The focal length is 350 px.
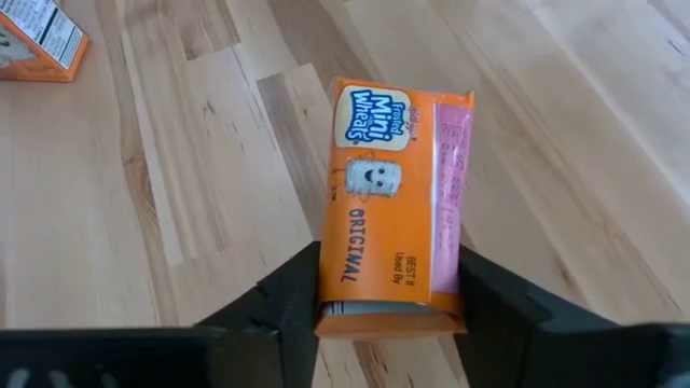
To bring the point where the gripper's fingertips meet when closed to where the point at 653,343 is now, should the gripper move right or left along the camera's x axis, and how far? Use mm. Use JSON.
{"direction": "right", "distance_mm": 21}

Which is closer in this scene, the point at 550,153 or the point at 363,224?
the point at 363,224

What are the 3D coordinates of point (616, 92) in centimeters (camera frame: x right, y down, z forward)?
(18.8, -7.3, 24.6)

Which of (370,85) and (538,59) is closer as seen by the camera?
(370,85)

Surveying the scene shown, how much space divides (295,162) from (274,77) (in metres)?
0.074

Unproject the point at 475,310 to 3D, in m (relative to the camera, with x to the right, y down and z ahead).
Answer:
(0.028, 0.026, 0.079)

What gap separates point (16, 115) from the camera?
0.824ft

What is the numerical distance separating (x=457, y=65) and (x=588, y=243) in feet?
0.488

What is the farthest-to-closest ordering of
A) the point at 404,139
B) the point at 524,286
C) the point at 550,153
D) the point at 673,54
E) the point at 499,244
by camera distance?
the point at 673,54, the point at 550,153, the point at 499,244, the point at 404,139, the point at 524,286

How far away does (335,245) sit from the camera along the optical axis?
8.4 cm

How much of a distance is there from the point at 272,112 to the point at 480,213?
0.156 m

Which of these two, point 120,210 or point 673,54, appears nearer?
point 120,210

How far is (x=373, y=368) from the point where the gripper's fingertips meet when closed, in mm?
107

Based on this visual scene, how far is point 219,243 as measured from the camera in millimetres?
214

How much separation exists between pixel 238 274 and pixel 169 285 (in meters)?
0.041

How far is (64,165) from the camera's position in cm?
23.5

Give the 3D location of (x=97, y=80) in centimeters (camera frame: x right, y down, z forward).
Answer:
(-19.3, -8.7, 26.1)

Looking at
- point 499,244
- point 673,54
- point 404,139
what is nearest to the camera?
point 404,139

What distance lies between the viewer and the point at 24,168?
0.772 feet

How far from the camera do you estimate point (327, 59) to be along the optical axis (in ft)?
0.862

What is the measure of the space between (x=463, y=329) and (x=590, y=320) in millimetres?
31

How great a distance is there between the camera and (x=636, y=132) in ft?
0.769

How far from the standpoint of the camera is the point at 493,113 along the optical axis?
242 mm

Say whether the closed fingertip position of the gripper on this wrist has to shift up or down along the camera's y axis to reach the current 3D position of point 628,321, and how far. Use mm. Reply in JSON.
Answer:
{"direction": "down", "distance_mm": 52}

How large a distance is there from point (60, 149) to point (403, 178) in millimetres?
265

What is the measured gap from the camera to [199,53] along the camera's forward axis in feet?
0.880

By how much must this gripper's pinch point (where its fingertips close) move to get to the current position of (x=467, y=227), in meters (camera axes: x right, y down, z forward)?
(0.059, 0.002, 0.104)
